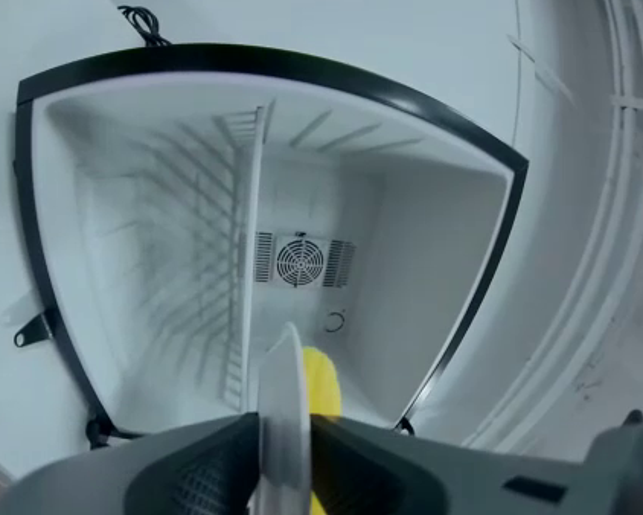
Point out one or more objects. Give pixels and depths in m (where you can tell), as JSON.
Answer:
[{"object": "fan grille", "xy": [299, 262], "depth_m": 0.385}, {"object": "wire shelf", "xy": [186, 241]}, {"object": "pale plate", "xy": [288, 500]}]

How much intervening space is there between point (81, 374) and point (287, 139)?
0.360m

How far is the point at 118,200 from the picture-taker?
0.213m

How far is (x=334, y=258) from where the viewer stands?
1.358 feet

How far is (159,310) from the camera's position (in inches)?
13.29

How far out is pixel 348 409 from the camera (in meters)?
0.311

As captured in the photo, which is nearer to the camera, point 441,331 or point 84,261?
point 84,261

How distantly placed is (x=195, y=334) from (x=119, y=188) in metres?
0.292

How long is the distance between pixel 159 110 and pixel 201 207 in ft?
0.608

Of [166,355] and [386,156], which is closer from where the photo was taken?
[386,156]

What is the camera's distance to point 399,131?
0.180 m

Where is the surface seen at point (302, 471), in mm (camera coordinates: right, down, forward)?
(-5, 81, 64)

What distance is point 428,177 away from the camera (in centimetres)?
30.3

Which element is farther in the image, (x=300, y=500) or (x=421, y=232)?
(x=421, y=232)

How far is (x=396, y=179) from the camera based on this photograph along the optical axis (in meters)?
0.366

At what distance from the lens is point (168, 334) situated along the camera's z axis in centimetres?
35.6

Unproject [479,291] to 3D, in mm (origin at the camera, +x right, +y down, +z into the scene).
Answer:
(180, 32, 238)

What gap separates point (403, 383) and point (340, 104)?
0.338 m
